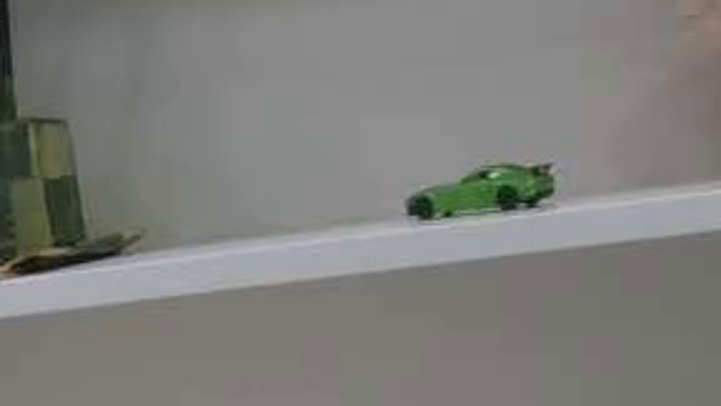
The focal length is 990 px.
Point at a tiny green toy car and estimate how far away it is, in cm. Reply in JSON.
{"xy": [499, 186], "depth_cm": 51.6}
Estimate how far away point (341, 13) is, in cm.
67.9
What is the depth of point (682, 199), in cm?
45.2
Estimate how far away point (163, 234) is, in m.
0.718
